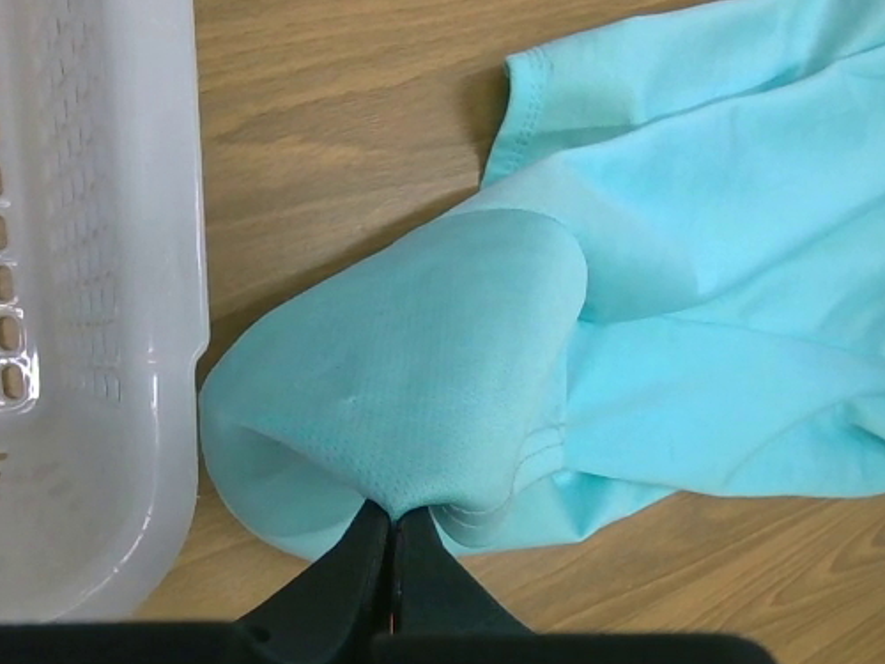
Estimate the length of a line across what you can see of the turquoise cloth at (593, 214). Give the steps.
Real size ≈ 19.8 cm
Edges: (571, 37), (630, 511)
Size in the image = √((630 - 571)² + (511 - 37)²) = 478 px
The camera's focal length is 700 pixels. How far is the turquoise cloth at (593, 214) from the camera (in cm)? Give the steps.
Depth = focal length × real size / size in the image = 700 × 19.8 / 478 = 29.0 cm
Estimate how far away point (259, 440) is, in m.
0.185
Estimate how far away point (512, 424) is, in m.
0.165
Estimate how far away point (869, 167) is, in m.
0.329
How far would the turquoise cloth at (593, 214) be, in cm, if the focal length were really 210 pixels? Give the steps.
Depth = focal length × real size / size in the image = 210 × 19.8 / 478 = 8.7 cm
